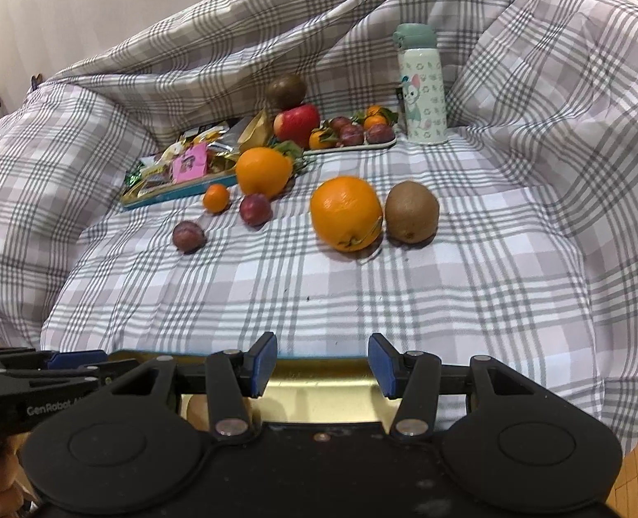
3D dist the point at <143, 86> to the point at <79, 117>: 16.4 centimeters
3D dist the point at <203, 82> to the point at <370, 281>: 46.3 centimeters
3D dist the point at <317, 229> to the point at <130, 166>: 50.8 centimeters
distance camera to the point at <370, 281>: 26.7 centimeters
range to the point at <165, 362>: 8.3 centimeters
